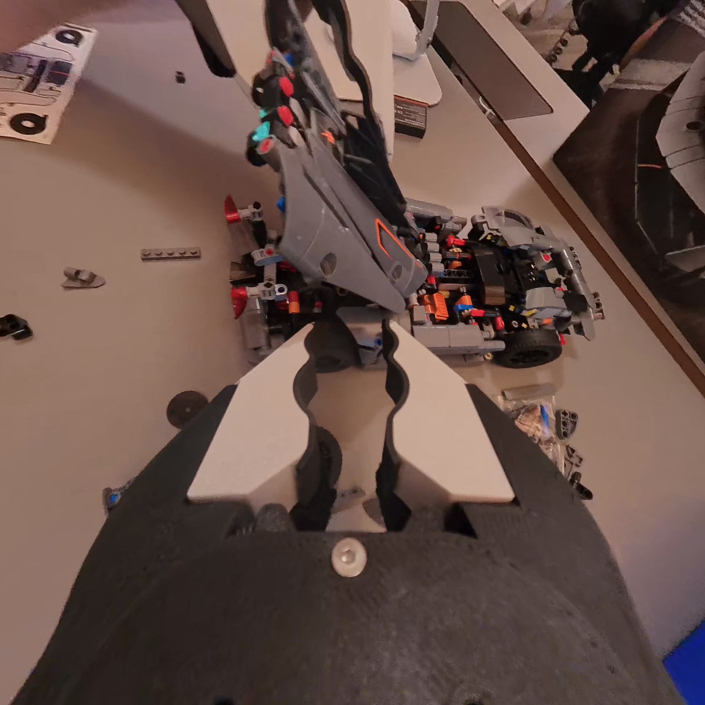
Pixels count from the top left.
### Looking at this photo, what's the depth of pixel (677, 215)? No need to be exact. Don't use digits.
twenty-seven centimetres

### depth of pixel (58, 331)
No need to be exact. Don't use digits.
nineteen centimetres

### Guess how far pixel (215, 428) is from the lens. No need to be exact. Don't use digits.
eight centimetres

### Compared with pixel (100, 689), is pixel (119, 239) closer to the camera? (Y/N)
N

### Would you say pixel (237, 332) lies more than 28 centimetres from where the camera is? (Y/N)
N

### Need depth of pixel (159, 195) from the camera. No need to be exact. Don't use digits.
twenty-four centimetres

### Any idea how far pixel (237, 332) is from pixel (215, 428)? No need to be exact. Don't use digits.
fifteen centimetres

